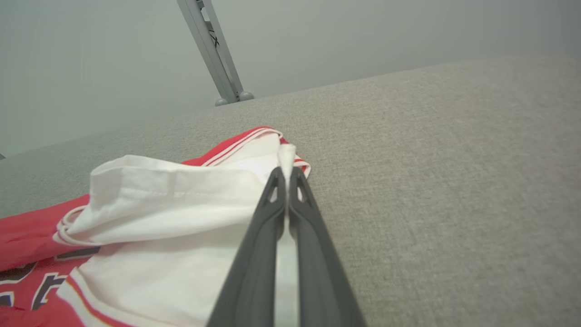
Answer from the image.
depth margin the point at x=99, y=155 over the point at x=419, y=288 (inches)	6.9
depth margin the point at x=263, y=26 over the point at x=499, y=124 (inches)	13.0
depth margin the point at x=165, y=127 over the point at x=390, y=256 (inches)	7.2
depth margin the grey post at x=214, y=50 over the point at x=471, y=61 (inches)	10.4
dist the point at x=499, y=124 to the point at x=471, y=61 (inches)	6.0
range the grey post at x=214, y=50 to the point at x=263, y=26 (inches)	5.2
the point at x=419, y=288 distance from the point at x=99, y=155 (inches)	14.1
